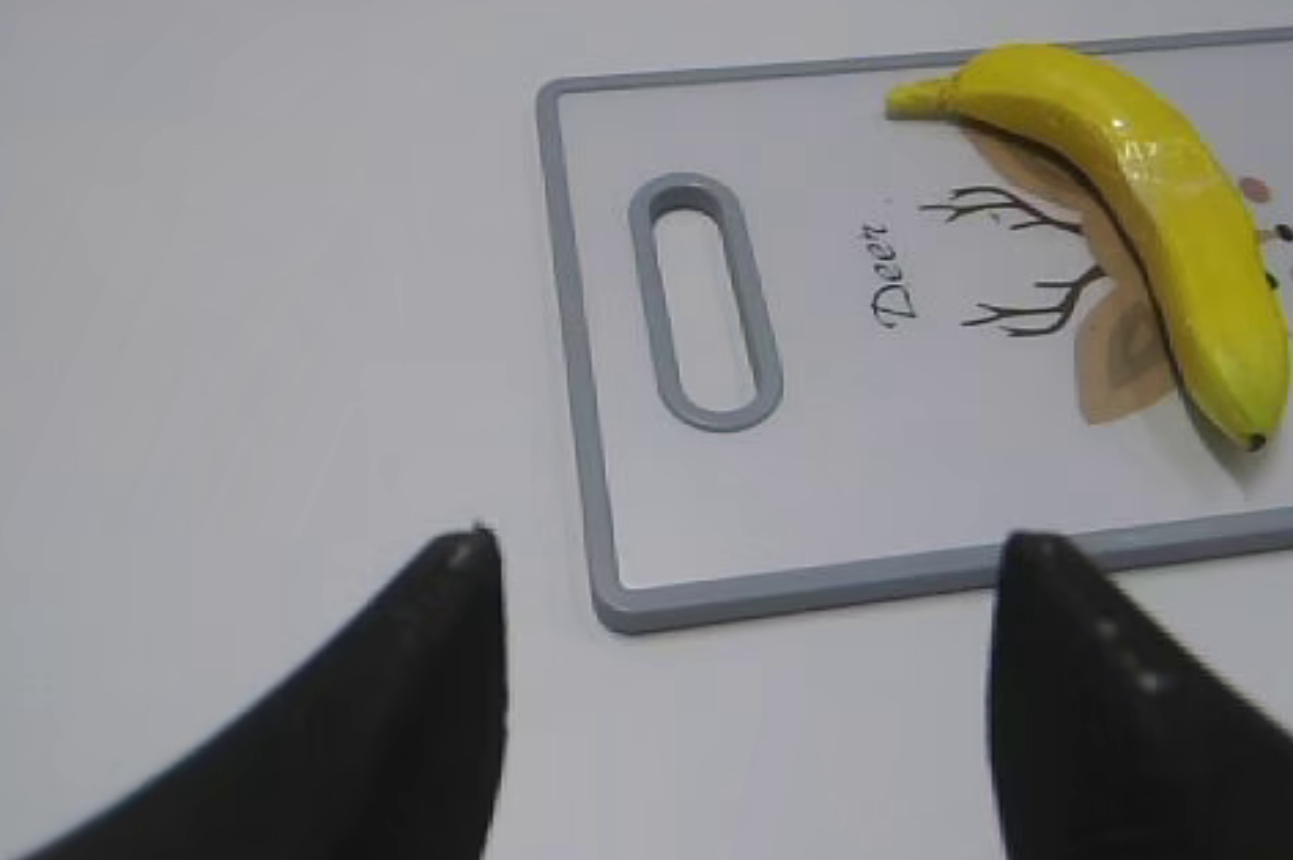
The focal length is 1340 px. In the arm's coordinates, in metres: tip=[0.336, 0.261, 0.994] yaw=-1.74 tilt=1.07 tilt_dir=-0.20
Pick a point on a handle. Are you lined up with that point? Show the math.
Handle: pixel (678, 193)
Spot straight below the gripper: below the image
Error right in the image ≈ -0.008 m
Error up in the image ≈ 0.280 m
Image right, in the arm's axes = (cos(yaw), sin(yaw)) = (cos(-1.74), sin(-1.74)) = (-0.168, -0.986)
Image up, in the arm's axes = (-sin(yaw), cos(yaw)) = (0.986, -0.168)
Move = error right × image right + error up × image up = -0.008 × (-0.168, -0.986) + 0.280 × (0.986, -0.168) = (0.277, -0.039) m
New position = tip + move = (0.336, 0.261) + (0.277, -0.039) = (0.613, 0.222) m
Length of the move = √(0.277² + (-0.039)²) = 0.280 m
Lined up (within 0.02 m)? 0.280 ≥ 0.02, so no
